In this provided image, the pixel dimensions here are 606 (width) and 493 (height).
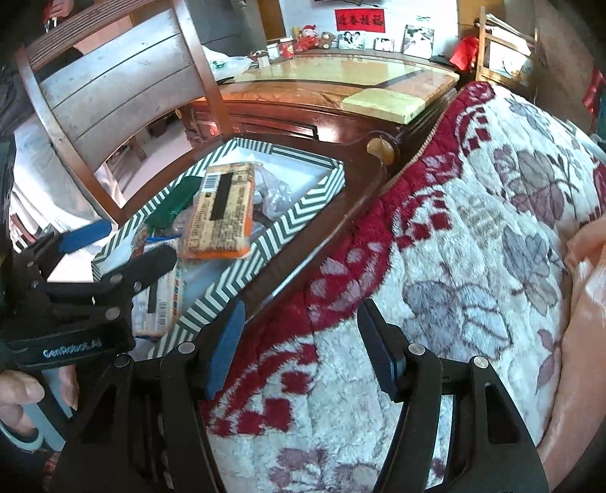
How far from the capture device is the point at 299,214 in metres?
0.241

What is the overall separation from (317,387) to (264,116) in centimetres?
82.5

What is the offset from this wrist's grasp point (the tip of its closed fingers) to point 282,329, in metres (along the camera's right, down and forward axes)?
(-0.018, 0.040, 0.085)

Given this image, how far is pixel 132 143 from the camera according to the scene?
1563mm

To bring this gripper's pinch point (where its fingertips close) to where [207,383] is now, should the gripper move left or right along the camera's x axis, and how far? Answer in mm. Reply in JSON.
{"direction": "left", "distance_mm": 31}

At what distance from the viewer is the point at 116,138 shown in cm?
31.1

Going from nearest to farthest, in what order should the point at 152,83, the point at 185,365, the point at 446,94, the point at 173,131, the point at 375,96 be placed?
the point at 185,365
the point at 152,83
the point at 375,96
the point at 446,94
the point at 173,131

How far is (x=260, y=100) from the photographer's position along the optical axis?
0.640 meters

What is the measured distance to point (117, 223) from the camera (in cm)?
37.2

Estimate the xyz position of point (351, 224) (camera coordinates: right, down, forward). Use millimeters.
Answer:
(61, -29, 271)

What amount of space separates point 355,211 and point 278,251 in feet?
0.345

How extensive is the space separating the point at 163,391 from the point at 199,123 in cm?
139.3

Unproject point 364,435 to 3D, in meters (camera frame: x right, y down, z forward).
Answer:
(0.051, 0.148, 0.137)

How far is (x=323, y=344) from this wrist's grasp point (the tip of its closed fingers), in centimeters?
8.3

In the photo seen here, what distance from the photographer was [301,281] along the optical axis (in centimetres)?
23.8

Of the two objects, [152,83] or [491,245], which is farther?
[152,83]

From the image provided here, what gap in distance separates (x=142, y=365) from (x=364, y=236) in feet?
0.811

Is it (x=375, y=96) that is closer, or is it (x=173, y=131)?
(x=375, y=96)

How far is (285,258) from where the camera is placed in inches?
9.51

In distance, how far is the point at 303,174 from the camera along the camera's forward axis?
318mm

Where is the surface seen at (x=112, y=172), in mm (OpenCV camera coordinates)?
(-1856, -758, 1670)

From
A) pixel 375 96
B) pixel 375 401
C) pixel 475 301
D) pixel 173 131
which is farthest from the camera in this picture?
pixel 173 131

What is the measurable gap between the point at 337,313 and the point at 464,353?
0.127 meters

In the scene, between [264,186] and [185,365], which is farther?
[264,186]

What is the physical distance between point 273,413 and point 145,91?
0.556 metres

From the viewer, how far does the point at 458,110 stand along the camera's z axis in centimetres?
31.5

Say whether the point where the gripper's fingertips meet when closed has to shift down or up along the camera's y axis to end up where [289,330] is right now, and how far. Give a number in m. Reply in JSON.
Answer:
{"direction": "down", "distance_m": 0.040}
